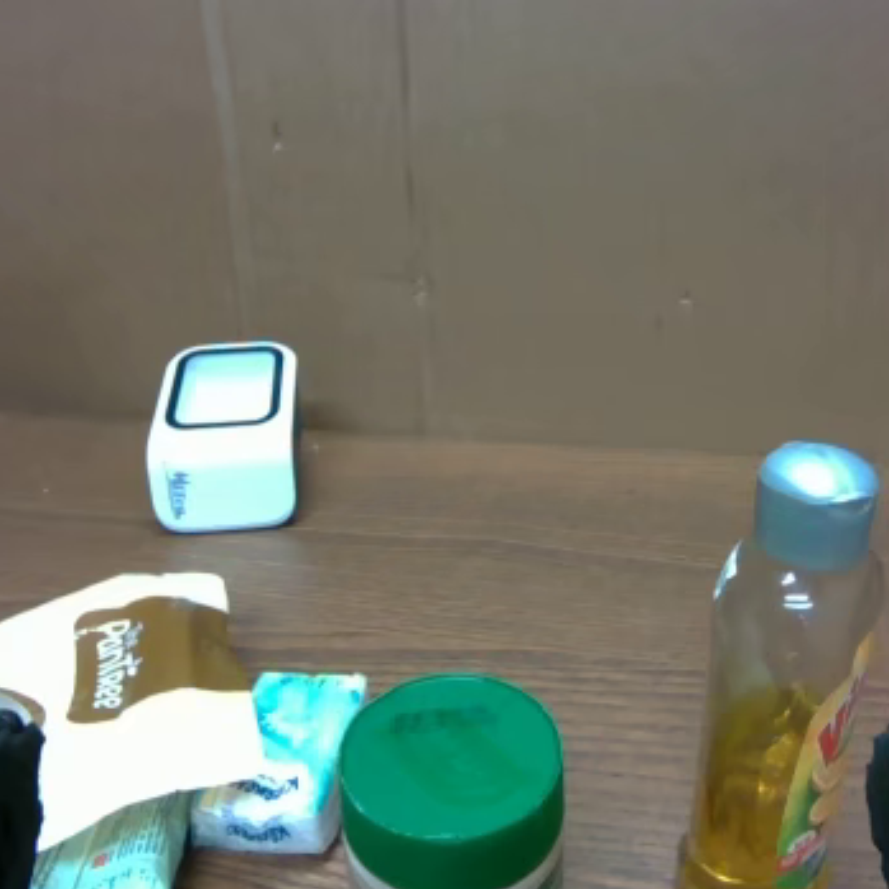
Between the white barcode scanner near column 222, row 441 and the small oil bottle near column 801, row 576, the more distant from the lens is the white barcode scanner.
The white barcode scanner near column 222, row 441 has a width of 9.1 centimeters.
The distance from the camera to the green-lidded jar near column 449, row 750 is 23.5 centimeters.
